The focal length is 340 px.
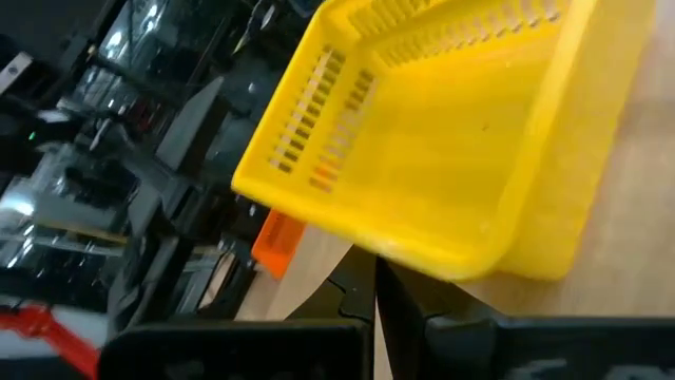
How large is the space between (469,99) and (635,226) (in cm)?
8.9

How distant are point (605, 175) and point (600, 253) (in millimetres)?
24

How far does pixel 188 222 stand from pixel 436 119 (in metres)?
0.442

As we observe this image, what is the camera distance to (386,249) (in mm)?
94

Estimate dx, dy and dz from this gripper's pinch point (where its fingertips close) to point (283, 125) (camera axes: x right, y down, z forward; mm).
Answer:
(-44, -56, 86)

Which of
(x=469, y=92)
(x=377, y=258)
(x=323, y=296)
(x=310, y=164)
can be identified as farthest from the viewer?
(x=310, y=164)

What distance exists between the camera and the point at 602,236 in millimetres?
93

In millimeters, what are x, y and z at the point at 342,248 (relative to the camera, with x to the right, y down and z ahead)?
(0, 32, 189)

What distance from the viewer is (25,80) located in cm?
29.0

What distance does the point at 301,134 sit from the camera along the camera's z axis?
201mm

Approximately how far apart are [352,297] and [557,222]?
0.197 feet

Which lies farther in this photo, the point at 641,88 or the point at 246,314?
the point at 246,314

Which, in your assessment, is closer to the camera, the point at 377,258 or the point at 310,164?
the point at 377,258

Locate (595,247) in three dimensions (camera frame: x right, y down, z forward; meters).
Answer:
(0.069, 0.015, 0.093)

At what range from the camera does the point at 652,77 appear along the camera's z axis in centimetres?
10.3

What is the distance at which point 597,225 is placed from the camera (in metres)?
0.095

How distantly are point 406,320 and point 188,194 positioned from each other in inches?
20.03

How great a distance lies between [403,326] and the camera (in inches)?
2.89

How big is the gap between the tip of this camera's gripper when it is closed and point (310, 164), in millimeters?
105

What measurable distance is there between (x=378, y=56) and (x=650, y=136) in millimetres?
154

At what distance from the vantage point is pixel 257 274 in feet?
1.901

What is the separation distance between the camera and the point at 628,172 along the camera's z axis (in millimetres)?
96

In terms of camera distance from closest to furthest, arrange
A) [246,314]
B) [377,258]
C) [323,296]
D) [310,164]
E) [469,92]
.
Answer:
[323,296] → [377,258] → [469,92] → [310,164] → [246,314]

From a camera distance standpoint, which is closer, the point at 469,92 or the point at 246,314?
the point at 469,92

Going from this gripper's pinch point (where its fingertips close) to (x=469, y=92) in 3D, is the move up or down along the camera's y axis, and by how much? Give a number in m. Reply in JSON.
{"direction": "up", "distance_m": 0.065}

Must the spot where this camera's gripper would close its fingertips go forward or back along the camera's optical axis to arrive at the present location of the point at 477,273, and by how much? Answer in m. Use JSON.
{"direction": "back", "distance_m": 0.035}

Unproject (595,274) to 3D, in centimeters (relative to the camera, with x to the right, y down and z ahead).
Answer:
(6.7, 2.2, 9.0)
